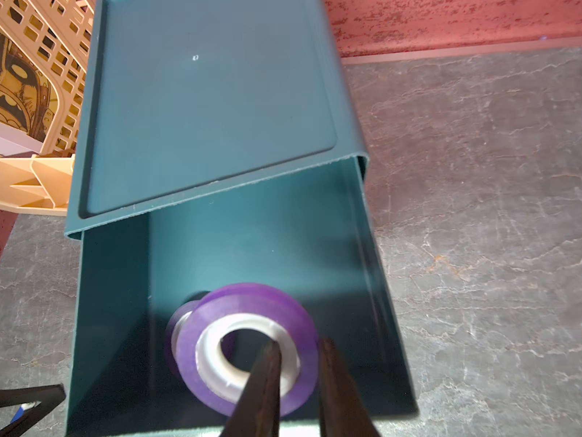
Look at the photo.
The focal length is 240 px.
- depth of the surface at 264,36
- 160 millimetres
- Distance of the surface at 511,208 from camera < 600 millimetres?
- yes
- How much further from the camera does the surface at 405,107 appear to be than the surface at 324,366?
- 281 millimetres
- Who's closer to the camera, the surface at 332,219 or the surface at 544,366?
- the surface at 332,219
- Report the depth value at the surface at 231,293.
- 92 millimetres
